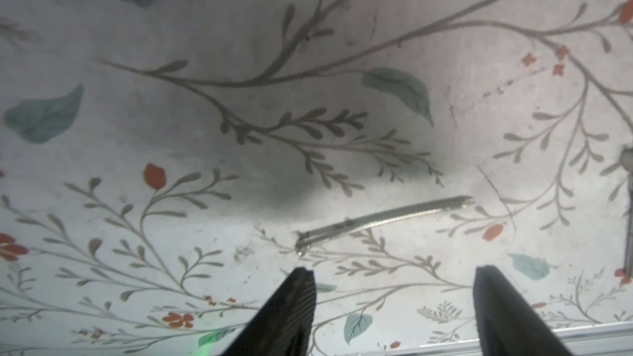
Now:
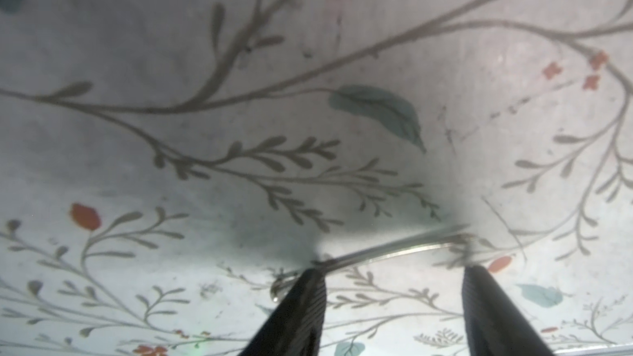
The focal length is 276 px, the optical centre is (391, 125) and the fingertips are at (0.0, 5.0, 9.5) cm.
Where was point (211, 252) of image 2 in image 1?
[250, 213]
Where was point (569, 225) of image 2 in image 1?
[549, 194]
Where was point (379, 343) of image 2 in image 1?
[386, 315]
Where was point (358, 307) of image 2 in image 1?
[370, 275]
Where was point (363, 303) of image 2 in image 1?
[374, 270]
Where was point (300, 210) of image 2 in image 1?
[329, 174]
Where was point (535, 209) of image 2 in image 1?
[521, 178]
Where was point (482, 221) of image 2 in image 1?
[478, 189]
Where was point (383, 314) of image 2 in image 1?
[391, 283]
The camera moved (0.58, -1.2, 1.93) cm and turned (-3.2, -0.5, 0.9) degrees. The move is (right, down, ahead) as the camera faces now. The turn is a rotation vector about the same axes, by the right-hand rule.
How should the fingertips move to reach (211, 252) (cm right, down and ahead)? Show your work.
Same point in image 1: (250, 213)
Lens distortion: small
Corrected for the turn = (250, 213) rotated by (3.2, 0.5, -0.9) degrees = (257, 198)
Shift in y = 198 - 252 = -54 px
Pixels from centre = 198 - 125 = 73 px
Depth = (focal length * move down - pixels from centre * move ahead) / shift = (276 * (-1.2) - 73 * 1.93) / (-54) = (-331.2 - 140.89) / (-54) = -472.09 / (-54) = 8.7 cm
Right of the camera ~ -5.7 cm
Down from the camera ~ 3.8 cm
Offset = (right, down, depth) - fingertips = (-5.7, 3.8, 8.7) - (0.0, 5.0, 9.5) = (-5.7, -1.2, -0.8) cm
If I closed now, would that point be between the fingertips? no
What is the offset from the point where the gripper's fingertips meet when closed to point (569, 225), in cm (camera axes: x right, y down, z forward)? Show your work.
Same point in image 1: (549, 194)
Lens distortion: small
Corrected for the turn = (549, 194) rotated by (3.2, 0.5, -0.9) degrees = (551, 176)
Shift in y = 176 - 225 = -49 px
Pixels from centre = 176 - 125 = 51 px
Depth = (focal length * move down - pixels from centre * move ahead) / shift = (276 * (-1.2) - 51 * 1.93) / (-49) = (-331.2 - 98.43) / (-49) = -429.63 / (-49) = 8.8 cm
Right of the camera ~ 5.7 cm
Down from the camera ~ 3.0 cm
Offset = (right, down, depth) - fingertips = (5.7, 3.0, 8.8) - (0.0, 5.0, 9.5) = (5.7, -2.0, -0.7) cm
If I closed now, would that point be between the fingertips? no
